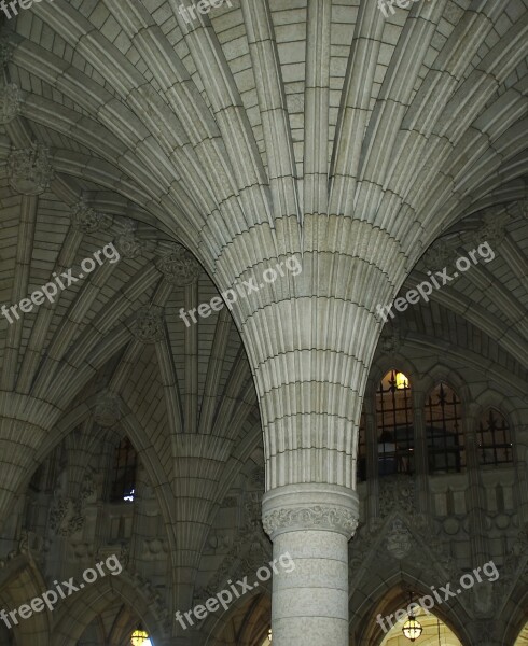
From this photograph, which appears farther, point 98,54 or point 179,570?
point 179,570

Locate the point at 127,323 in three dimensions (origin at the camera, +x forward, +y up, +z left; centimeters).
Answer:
(2356, -1, 311)

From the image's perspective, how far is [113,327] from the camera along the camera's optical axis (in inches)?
923

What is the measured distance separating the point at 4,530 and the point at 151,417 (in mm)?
4641

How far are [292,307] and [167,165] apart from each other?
3662 mm

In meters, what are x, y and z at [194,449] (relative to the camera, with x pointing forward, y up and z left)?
(23.86, -2.93, 1.61)

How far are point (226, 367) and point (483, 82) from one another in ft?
35.7

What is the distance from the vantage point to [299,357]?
45.4 feet

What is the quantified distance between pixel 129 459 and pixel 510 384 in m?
10.3

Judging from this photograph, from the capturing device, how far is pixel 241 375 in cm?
2450

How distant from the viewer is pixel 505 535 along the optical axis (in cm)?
2303

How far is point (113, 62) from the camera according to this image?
16.3 meters

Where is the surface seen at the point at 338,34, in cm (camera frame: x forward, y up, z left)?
(1527, 427, -111)

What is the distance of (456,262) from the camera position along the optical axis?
21453 millimetres

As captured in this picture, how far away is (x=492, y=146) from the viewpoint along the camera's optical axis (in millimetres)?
16656

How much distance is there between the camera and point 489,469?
2394cm

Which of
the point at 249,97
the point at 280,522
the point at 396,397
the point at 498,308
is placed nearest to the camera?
the point at 280,522

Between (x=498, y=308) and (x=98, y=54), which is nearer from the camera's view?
(x=98, y=54)

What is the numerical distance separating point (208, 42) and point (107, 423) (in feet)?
42.5

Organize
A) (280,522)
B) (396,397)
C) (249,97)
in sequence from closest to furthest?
1. (280,522)
2. (249,97)
3. (396,397)

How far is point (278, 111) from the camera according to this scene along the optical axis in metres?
15.0

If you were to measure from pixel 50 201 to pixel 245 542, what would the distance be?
375 inches
